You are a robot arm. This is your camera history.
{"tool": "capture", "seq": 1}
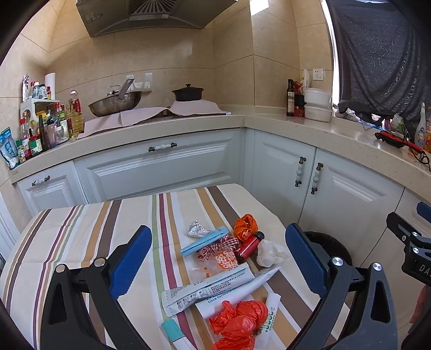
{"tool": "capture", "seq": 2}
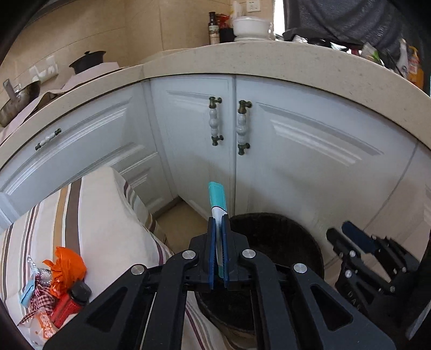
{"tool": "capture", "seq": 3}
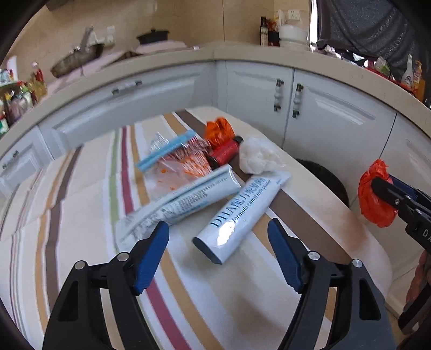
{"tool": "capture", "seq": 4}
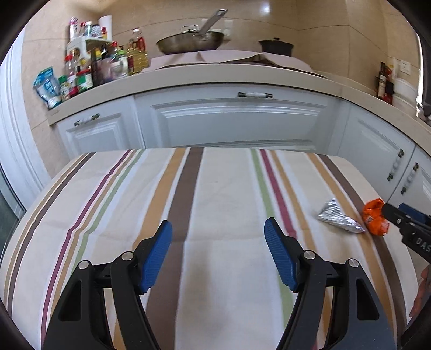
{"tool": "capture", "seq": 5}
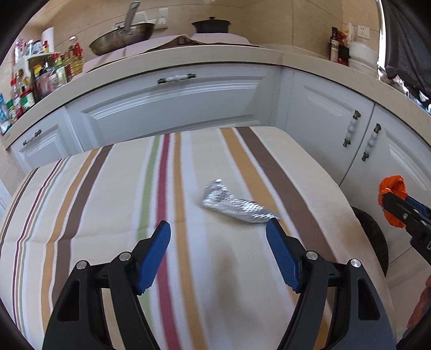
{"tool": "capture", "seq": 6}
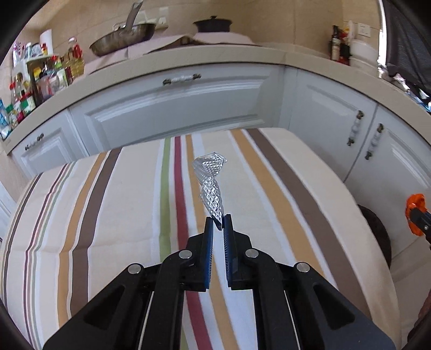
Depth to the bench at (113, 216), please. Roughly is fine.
18 cm
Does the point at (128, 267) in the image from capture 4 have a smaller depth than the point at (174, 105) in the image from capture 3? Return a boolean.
true
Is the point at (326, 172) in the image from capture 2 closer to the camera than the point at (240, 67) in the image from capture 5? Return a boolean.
true
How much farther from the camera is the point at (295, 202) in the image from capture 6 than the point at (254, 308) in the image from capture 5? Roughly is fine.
9 cm
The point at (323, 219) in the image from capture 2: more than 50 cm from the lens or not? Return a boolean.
false
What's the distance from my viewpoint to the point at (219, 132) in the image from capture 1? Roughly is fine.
74 cm
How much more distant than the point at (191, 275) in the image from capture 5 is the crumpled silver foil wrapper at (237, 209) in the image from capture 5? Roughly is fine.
3 cm
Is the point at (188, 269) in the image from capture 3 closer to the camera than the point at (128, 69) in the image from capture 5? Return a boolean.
true
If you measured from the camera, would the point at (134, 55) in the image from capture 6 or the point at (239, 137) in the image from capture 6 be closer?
the point at (239, 137) in the image from capture 6
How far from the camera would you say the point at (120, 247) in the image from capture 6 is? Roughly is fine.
15 cm
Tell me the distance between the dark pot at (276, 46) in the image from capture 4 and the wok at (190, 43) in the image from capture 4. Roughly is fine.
41 cm
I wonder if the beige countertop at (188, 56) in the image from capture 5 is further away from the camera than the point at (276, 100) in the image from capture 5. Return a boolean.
false
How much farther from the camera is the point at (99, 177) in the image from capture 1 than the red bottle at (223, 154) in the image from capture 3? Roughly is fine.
35 cm
